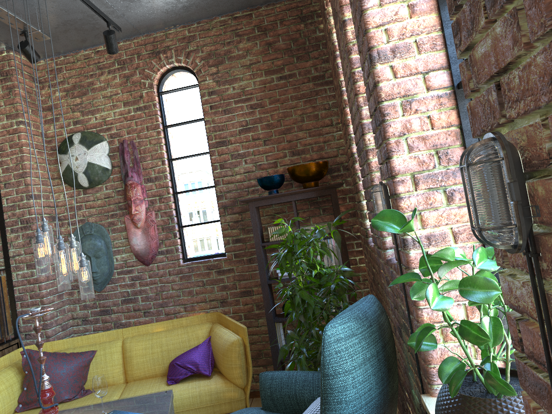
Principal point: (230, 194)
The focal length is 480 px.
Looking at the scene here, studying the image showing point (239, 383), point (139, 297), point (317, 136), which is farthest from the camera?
point (139, 297)

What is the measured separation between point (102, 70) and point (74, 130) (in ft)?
2.01

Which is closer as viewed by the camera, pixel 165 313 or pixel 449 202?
pixel 449 202

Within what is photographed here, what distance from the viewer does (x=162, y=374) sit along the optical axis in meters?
3.83

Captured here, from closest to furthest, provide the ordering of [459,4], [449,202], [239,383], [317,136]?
[459,4] < [449,202] < [239,383] < [317,136]

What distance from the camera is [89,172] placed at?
4.26 metres

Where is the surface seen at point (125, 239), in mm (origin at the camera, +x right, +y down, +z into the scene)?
(-951, 402, 4308)

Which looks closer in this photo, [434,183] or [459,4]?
[459,4]

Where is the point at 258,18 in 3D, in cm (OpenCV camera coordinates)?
(24, -153, 411)

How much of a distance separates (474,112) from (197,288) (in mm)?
3644

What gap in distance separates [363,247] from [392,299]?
1.43m

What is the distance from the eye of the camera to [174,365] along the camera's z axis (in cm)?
360

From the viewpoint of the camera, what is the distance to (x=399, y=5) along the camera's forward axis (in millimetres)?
1660

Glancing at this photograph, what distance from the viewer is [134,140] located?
4.31m

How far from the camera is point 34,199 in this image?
13.6 feet

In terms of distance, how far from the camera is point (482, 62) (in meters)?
0.65

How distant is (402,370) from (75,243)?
1920 mm

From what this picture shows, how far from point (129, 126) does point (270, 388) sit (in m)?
2.70

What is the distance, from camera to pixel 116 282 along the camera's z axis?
14.1 feet

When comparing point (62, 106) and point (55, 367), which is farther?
point (62, 106)

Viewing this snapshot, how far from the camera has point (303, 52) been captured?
4.03m

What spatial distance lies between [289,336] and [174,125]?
7.42 feet

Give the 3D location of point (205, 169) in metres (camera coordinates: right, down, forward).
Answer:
(-0.23, -0.23, 4.30)
